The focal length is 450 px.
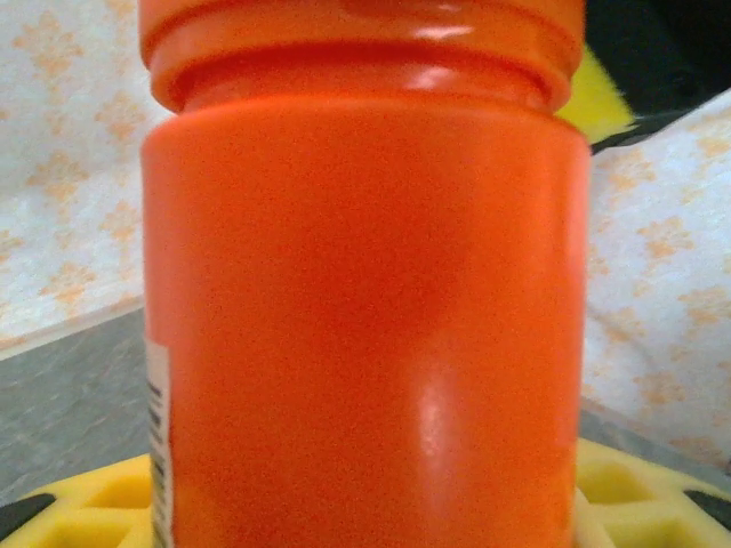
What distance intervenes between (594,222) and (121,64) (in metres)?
0.58

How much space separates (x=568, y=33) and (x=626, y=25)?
0.157 feet

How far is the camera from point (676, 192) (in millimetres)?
509

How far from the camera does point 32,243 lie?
0.46 meters

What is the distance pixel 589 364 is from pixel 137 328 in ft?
1.91

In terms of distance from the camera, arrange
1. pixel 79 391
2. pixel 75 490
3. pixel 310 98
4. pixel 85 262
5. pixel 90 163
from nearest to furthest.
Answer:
1. pixel 310 98
2. pixel 75 490
3. pixel 79 391
4. pixel 90 163
5. pixel 85 262

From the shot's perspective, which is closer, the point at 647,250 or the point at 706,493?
the point at 706,493

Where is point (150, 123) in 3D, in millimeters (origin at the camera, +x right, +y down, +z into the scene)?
(-251, -181, 533)

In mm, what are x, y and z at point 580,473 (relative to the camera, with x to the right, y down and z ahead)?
(34, 30, 68)

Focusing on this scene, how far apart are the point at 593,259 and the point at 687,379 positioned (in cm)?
18.6

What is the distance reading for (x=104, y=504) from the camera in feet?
0.21

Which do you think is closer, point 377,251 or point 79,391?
point 377,251

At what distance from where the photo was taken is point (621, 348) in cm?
58.2

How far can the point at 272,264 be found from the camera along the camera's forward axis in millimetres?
45

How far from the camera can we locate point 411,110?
4.3 centimetres

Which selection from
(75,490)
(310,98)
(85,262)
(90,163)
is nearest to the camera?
(310,98)

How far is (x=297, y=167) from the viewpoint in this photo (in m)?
0.04

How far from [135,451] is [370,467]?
399 millimetres

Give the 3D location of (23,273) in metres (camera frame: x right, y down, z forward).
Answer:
(-0.352, -0.002, 0.466)

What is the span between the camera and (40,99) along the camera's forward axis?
0.42 meters

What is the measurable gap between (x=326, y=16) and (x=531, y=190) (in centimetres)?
2.7

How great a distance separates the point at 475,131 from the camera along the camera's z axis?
0.145ft

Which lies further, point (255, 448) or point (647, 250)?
point (647, 250)
